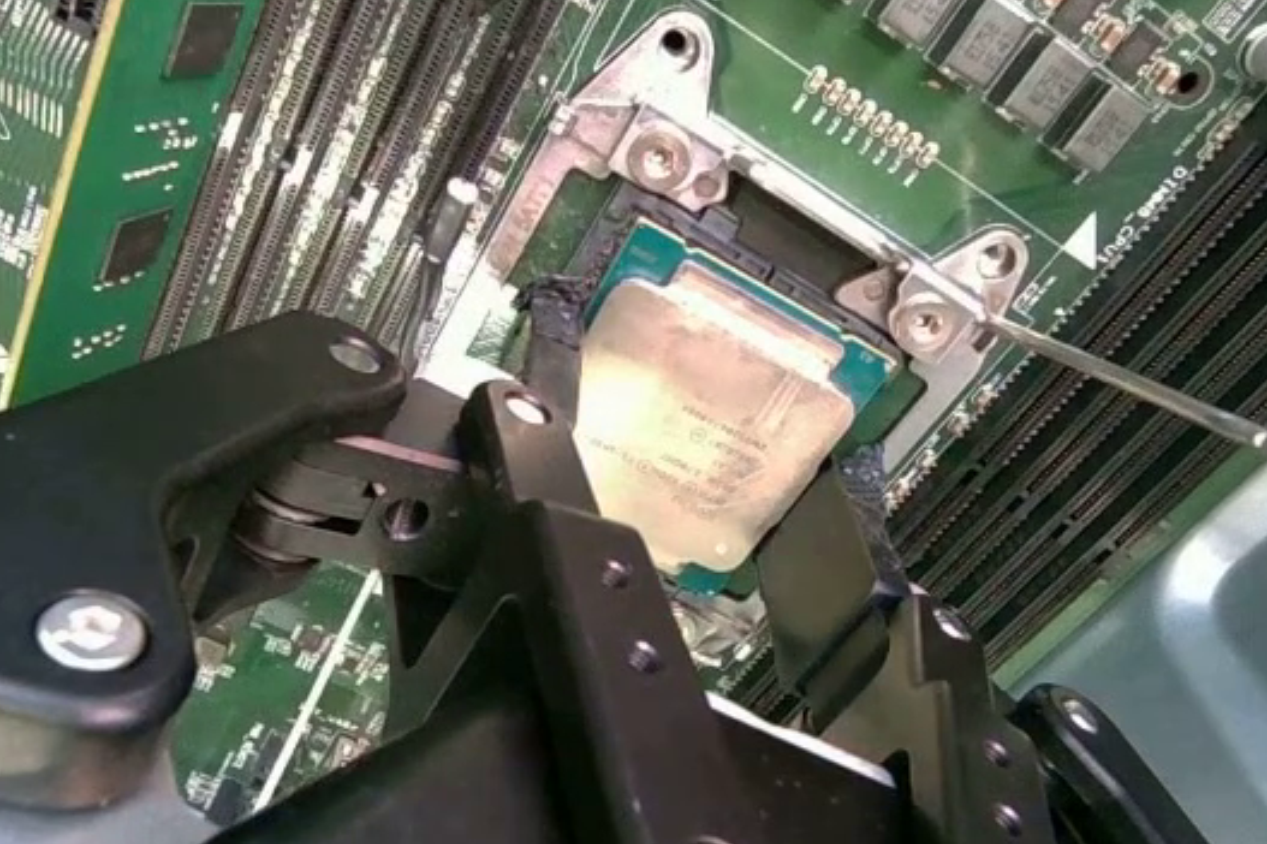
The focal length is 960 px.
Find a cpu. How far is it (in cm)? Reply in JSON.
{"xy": [708, 412], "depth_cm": 14.2}
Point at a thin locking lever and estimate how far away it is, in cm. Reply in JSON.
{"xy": [1196, 412], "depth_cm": 10.2}
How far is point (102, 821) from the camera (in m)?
0.061
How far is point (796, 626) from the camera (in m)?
0.136
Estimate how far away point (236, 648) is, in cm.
18.9
